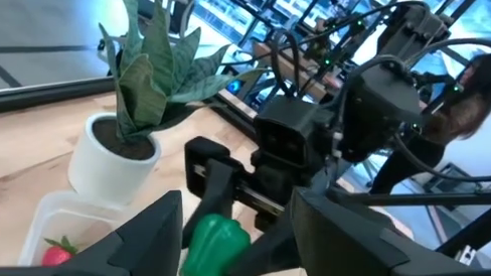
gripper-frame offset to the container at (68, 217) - left: 5.2 inches, down: 4.0 inches and forward: 6.0 inches
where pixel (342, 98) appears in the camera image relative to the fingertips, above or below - above
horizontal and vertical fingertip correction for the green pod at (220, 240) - left: 0.0 inches and down: 3.1 inches
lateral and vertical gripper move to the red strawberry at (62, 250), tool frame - left: 5.3 inches and down: 5.0 inches
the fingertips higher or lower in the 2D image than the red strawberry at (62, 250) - higher
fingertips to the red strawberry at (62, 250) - 9.1 inches
